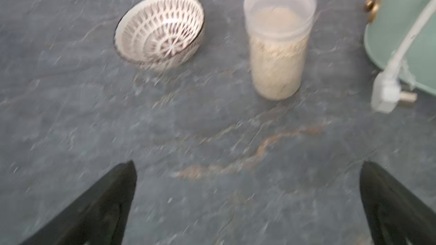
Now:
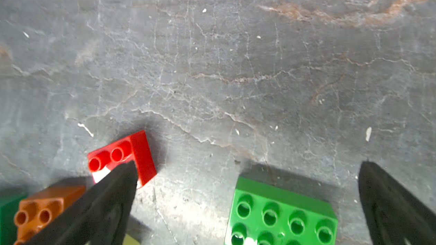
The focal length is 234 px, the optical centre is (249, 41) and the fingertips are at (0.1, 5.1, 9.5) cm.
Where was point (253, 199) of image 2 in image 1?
out of view
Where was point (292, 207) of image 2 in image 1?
out of view
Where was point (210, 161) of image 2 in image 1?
out of view
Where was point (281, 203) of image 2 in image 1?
out of view
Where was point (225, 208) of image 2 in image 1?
out of view
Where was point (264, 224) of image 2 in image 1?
out of view
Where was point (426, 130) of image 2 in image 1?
[301, 243]
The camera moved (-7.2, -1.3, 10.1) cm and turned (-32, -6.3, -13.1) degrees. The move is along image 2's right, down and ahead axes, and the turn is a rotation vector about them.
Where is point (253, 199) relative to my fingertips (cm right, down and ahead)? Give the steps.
Match in image 1: out of view, so can't triangulate
Depth ≈ 14.5 cm
Right of the camera ≈ 0.2 cm
Down from the camera ≈ 9.1 cm
Offset = (right, down, depth) - fingertips = (0.2, 9.1, 14.5) - (0.1, 5.1, 9.5) = (0.1, 4.0, 5.0) cm
If I closed now, would that point be between the fingertips? no
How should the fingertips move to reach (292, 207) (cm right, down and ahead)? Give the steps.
Match in image 1: out of view, so can't triangulate
Depth ≈ 14.3 cm
Right of the camera ≈ 2.7 cm
Down from the camera ≈ 9.5 cm
Offset = (right, down, depth) - fingertips = (2.7, 9.5, 14.3) - (0.1, 5.1, 9.5) = (2.6, 4.4, 4.8) cm
If I closed now, would that point be between the fingertips? no
